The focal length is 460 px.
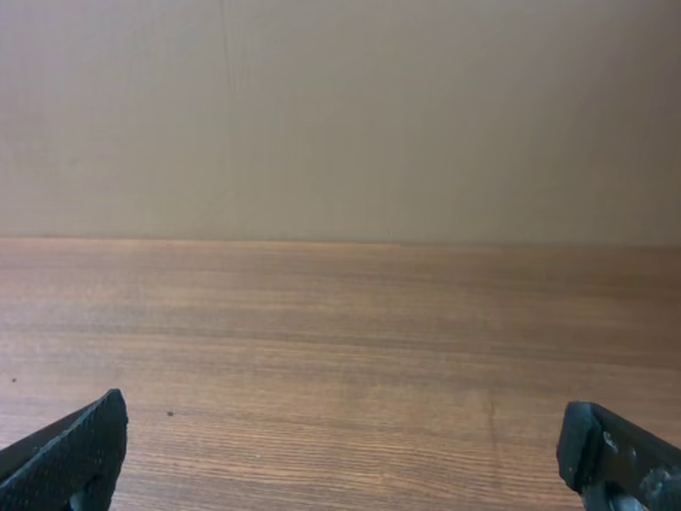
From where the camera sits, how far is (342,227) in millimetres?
636

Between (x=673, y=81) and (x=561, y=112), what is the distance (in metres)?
0.12

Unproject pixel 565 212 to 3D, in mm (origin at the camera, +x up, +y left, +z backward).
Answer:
(56, -292, -588)

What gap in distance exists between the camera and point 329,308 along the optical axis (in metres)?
0.49

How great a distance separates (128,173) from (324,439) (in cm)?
48.7

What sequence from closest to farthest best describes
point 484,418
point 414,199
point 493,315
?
point 484,418
point 493,315
point 414,199

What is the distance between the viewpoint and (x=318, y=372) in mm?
396

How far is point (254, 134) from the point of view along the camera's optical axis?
23.41 inches

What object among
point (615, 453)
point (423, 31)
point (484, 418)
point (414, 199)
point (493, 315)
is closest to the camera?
point (615, 453)

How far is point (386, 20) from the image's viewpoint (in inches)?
20.40

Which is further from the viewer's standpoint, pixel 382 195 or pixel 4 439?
pixel 382 195

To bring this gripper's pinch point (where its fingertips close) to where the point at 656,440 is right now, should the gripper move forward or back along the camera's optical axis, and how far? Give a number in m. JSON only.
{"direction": "back", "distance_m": 0.022}

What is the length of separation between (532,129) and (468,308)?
24.1 centimetres

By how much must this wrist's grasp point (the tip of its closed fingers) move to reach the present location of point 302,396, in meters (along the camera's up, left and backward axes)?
(-0.079, 0.032, -0.275)

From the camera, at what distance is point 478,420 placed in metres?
0.34

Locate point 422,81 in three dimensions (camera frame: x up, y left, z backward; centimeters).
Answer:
(20.6, -9.7, -54.2)

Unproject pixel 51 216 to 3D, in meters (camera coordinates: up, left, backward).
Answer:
(0.058, 0.429, -0.688)

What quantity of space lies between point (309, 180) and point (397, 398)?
0.34 metres

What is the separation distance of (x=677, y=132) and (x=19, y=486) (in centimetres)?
66.5

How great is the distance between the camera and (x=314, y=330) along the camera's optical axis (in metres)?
0.45

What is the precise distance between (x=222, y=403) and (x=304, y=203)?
32.6 centimetres

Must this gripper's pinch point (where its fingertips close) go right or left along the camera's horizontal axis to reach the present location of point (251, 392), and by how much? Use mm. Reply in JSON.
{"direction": "left", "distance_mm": 74}

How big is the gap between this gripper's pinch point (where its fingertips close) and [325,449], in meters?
0.25

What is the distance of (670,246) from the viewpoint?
58.8 cm

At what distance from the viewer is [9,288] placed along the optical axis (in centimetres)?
55.3

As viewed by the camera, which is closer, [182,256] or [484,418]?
[484,418]

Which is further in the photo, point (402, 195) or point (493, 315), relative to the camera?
point (402, 195)
